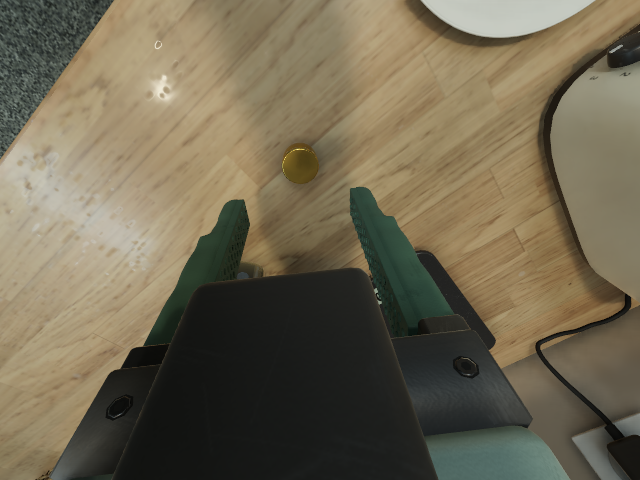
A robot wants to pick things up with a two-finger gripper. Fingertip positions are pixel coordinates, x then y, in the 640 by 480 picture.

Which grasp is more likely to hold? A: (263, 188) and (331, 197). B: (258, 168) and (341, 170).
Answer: B

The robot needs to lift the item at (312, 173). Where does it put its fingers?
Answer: [[270, 162], [330, 159]]

